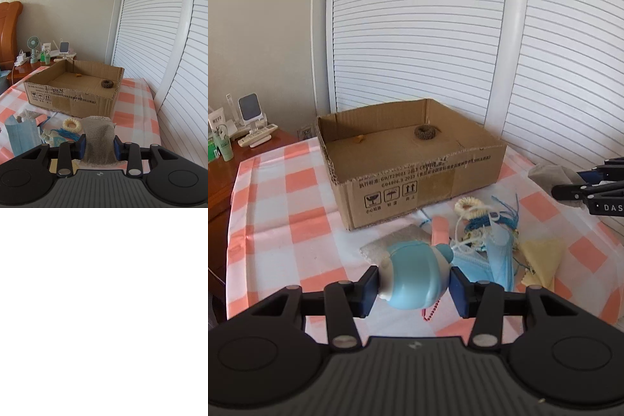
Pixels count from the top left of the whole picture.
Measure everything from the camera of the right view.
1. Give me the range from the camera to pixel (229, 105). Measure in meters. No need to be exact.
Approx. 0.57 m
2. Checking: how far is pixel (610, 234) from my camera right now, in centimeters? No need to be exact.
Approx. 31 cm
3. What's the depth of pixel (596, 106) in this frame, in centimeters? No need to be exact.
Approx. 36 cm
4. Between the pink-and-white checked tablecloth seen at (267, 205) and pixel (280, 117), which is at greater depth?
Pixel (280, 117)
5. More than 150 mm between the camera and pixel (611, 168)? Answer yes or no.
Yes
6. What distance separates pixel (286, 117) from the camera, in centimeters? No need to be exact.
Approx. 88 cm
